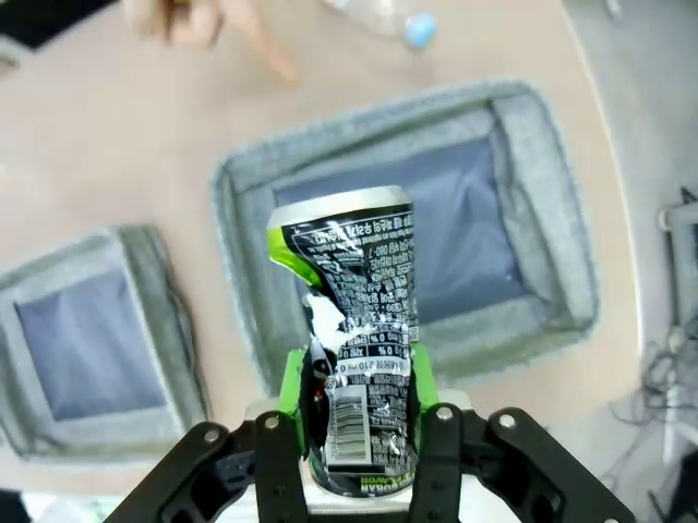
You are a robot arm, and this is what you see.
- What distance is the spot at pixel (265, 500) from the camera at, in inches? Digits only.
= 3
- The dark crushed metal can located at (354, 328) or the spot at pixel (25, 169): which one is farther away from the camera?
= spot at pixel (25, 169)
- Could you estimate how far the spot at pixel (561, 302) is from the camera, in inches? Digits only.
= 13
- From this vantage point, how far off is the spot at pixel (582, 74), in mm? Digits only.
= 351
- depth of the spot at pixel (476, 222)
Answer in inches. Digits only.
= 14
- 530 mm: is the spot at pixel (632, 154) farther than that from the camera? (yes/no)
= yes
